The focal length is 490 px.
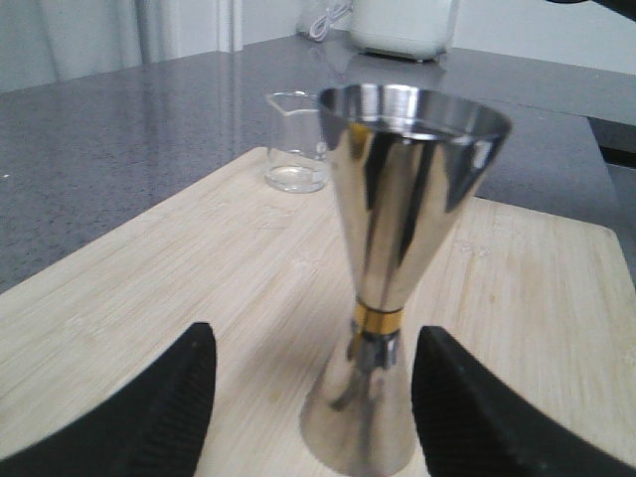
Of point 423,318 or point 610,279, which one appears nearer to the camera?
point 423,318

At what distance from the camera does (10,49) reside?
21.34 inches

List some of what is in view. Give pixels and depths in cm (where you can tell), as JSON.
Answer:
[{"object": "white appliance", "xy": [402, 24], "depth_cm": 96.7}, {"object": "beaker", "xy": [295, 149]}, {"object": "jigger", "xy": [407, 199], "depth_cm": 11.1}]

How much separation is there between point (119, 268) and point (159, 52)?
0.621m

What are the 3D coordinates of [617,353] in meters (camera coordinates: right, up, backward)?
(0.137, -0.062, -0.227)

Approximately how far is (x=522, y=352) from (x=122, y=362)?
0.555ft

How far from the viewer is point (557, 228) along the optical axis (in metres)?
0.337

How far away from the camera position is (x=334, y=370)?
0.163m

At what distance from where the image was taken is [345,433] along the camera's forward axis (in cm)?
16.2

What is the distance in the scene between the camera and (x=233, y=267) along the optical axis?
25.7cm

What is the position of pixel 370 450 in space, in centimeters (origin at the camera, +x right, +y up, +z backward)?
(1.7, -7.6, -16.1)

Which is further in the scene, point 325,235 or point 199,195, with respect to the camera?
point 199,195

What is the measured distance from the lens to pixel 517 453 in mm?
67

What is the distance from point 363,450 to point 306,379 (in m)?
0.040

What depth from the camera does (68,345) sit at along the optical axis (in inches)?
7.69

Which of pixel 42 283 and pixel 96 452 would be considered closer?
pixel 96 452

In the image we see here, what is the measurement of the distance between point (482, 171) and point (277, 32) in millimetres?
1073

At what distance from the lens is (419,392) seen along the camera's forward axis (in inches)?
4.33
